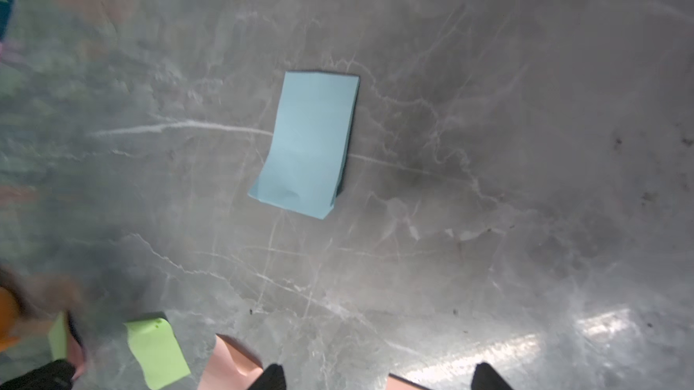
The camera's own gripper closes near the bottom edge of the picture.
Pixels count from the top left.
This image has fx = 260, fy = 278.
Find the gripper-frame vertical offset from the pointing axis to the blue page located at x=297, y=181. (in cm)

4cm up

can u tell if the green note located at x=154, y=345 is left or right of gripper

left

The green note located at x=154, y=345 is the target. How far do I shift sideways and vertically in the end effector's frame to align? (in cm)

22cm to the left, 13cm down

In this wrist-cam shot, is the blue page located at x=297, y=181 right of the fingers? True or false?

false

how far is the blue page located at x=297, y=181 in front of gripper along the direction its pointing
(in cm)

9cm

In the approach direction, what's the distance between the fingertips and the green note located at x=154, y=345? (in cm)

12cm

